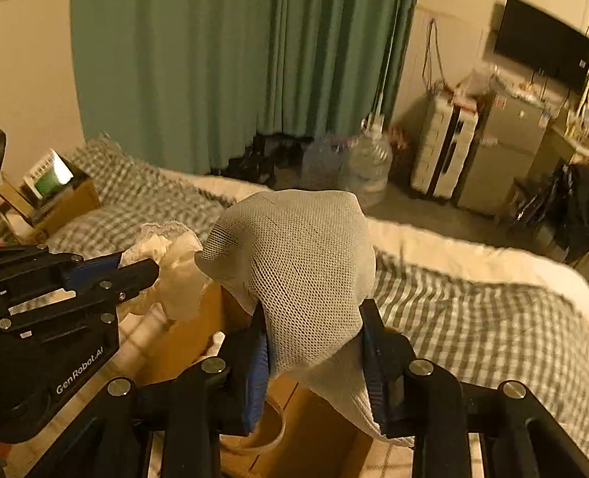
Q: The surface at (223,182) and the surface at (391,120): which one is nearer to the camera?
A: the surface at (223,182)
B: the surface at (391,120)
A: A: the surface at (223,182)
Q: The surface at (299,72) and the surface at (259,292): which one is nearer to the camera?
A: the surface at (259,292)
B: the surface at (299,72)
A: A: the surface at (259,292)
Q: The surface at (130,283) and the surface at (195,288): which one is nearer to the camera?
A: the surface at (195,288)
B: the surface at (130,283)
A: B: the surface at (130,283)
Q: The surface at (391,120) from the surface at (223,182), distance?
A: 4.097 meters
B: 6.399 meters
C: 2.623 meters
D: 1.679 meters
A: D: 1.679 meters
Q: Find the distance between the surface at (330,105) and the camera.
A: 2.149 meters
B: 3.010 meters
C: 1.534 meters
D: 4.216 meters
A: A: 2.149 meters
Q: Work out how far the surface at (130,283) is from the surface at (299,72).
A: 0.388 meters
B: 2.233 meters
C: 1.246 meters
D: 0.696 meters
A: B: 2.233 meters
